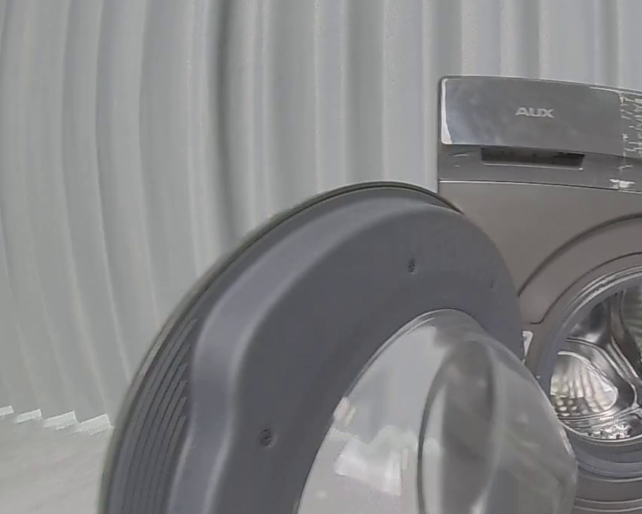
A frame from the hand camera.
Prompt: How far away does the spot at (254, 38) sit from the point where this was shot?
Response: ~102.0 centimeters

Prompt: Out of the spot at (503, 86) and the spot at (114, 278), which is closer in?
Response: the spot at (503, 86)

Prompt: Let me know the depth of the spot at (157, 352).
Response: ~15.8 centimeters

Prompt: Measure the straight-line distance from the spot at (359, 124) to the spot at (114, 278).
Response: ~85.7 centimeters

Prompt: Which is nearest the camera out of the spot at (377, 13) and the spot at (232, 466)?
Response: the spot at (232, 466)

